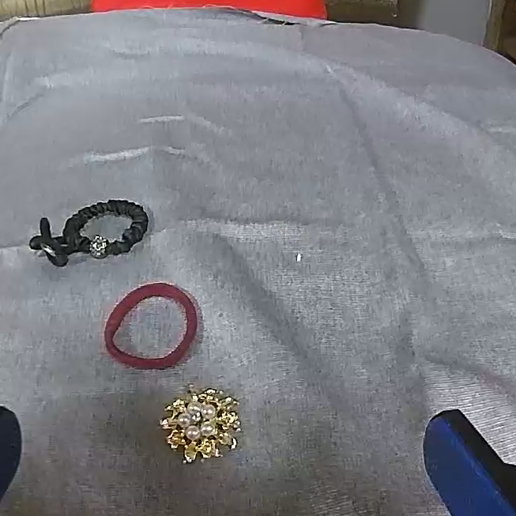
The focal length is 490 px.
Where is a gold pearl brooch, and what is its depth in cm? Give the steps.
Location: (203, 423)
Opposite edges: (164, 429), (237, 414)
Size in pixels = √((237 − 164)² + (429 − 414)²) = 75 px
Physical size ≈ 3.5 cm
Distance from the camera = focal length × physical size / size in pixels = 490 × 3.5 / 75 = 22.9 cm
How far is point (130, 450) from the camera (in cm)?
21.5
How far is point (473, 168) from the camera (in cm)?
34.5
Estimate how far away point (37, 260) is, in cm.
32.1
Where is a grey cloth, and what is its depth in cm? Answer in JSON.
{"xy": [397, 230], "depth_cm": 30.7}
